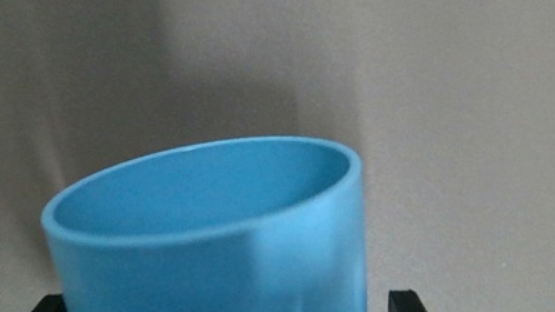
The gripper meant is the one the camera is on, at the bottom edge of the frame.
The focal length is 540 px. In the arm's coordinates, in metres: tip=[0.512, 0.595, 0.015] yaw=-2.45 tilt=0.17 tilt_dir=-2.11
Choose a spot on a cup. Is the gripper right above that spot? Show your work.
Cup: pixel (217, 308)
Where the gripper would land: (233, 304)
Gap right in the picture ≈ -0.008 m
Gap up in the picture ≈ 0.021 m
Picture right, in the arm's axes = (cos(yaw), sin(yaw)) = (cos(-2.45), sin(-2.45)) = (-0.770, -0.638)
Picture up, in the arm's axes = (-sin(yaw), cos(yaw)) = (0.638, -0.770)
Move = gap right × picture right + gap up × picture up = -0.008 × (-0.770, -0.638) + 0.021 × (0.638, -0.770) = (0.020, -0.011) m
Target = tip + move = (0.512, 0.595) + (0.020, -0.011) = (0.532, 0.584) m
Length of the move = √(0.020² + (-0.011)²) = 0.023 m
Lined up (within 0.02 m)? 0.023 ≥ 0.02, so no
